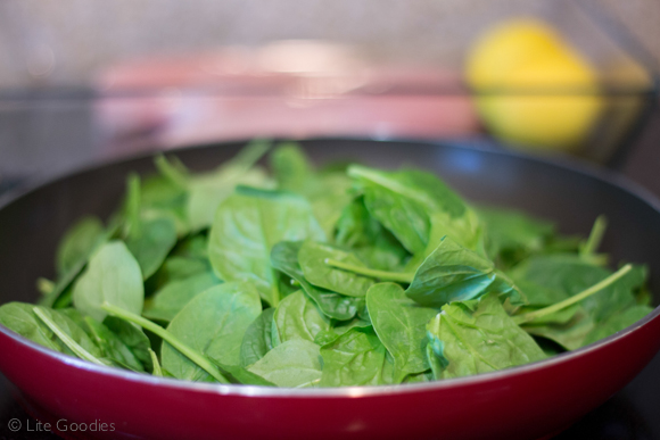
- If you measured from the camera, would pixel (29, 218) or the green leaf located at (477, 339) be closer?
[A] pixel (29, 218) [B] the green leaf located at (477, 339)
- [B] the green leaf located at (477, 339)
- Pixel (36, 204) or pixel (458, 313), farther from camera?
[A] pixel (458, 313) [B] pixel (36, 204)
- [B] pixel (36, 204)
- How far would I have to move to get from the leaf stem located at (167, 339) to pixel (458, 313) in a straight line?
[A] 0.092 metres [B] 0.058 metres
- [A] 0.092 metres
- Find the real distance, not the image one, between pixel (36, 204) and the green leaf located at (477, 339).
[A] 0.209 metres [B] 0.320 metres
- [A] 0.209 metres
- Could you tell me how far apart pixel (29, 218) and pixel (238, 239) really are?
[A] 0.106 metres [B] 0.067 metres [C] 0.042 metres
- [A] 0.106 metres
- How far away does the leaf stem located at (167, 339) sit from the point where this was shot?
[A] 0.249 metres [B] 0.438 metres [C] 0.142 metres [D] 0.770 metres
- [A] 0.249 metres
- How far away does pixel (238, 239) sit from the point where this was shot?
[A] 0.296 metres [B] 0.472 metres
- [A] 0.296 metres
